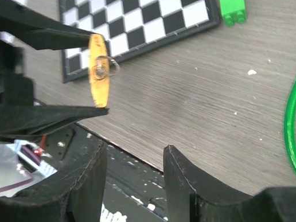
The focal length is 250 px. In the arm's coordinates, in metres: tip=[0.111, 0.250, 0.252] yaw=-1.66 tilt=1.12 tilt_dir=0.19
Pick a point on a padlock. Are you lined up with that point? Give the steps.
Padlock: pixel (98, 70)
Going straight down, the gripper lands at: (220, 157)
Error right in the image ≈ -0.060 m
Error up in the image ≈ 0.073 m
Image right, in the arm's axes = (cos(yaw), sin(yaw)) = (cos(-1.66), sin(-1.66)) = (-0.089, -0.996)
Image up, in the arm's axes = (-sin(yaw), cos(yaw)) = (0.996, -0.089)
Move = error right * image right + error up * image up = -0.060 * (-0.089, -0.996) + 0.073 * (0.996, -0.089) = (0.078, 0.053) m
Target = tip + move = (0.111, 0.250) + (0.078, 0.053) = (0.189, 0.303) m
Distance to move = sqrt(0.078^2 + 0.053^2) = 0.094 m
Lined up (within 0.02 m)? 0.094 >= 0.02, so no
